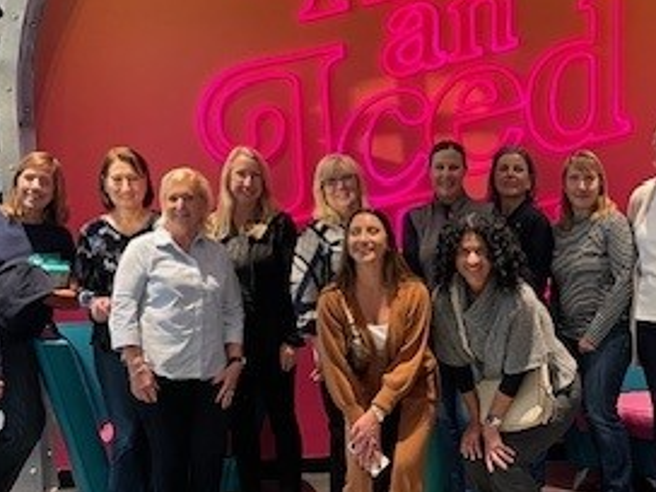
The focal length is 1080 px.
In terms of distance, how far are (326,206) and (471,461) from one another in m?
1.09

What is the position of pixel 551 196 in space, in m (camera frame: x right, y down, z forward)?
(1.03, -0.23, 4.93)

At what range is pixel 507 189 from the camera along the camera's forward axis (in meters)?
4.16

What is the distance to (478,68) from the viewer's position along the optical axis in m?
4.89

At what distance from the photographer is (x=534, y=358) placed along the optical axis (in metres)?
3.54

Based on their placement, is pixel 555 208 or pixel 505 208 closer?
pixel 505 208

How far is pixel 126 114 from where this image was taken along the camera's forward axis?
503 centimetres

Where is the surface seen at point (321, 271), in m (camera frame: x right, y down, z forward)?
(-0.02, 0.09, 3.99)

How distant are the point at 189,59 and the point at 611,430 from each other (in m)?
2.47

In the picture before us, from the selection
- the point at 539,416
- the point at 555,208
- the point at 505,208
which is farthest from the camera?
the point at 555,208

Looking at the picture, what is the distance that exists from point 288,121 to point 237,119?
0.74 ft

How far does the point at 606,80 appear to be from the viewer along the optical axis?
4.86 m

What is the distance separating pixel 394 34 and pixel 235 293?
162 centimetres

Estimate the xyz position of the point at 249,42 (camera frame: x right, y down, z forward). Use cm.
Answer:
(-34, -92, 497)

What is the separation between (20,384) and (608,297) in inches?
86.5

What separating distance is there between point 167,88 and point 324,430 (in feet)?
5.61

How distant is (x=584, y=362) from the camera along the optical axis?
4.08m

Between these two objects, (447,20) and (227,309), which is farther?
(447,20)

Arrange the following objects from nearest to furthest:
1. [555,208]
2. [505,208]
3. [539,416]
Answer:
[539,416], [505,208], [555,208]

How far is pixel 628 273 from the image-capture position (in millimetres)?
3927

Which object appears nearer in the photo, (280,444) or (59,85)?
(280,444)

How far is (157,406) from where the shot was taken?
386 centimetres

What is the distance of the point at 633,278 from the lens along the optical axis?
3.93 m
